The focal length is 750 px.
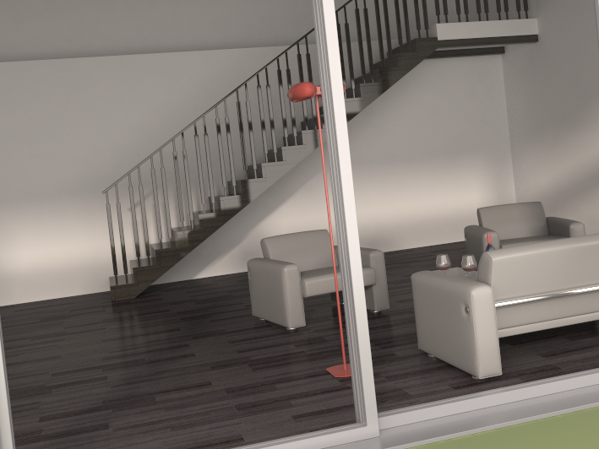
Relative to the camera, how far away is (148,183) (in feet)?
32.0

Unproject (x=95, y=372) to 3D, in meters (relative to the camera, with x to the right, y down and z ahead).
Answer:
(-1.45, 1.05, 5.39)

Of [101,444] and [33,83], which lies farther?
[33,83]

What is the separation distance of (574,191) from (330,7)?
728 centimetres

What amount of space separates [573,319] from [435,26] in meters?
6.12

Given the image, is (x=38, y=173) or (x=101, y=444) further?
(x=38, y=173)

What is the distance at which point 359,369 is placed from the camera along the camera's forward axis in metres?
3.46

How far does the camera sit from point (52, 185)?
9.47 meters

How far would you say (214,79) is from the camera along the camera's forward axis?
32.6 ft

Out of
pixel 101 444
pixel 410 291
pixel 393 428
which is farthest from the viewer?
pixel 410 291

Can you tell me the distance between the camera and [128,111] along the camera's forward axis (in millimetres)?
9661

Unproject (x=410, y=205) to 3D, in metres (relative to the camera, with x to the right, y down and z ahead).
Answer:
(1.59, -0.27, 10.71)

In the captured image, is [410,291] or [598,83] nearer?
[410,291]

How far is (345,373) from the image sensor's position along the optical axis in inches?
182

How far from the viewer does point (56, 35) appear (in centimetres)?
1034

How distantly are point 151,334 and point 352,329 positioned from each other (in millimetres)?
3443

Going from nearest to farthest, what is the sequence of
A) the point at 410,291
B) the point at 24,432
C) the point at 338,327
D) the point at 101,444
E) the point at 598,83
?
the point at 101,444 < the point at 24,432 < the point at 338,327 < the point at 410,291 < the point at 598,83

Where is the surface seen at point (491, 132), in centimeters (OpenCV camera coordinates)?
(284, -136, 1099)

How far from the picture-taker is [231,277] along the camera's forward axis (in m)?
9.73

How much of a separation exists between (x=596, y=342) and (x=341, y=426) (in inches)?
82.0

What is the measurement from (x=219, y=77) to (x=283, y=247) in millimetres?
4058

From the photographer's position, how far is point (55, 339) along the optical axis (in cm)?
679

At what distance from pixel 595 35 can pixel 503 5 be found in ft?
4.85
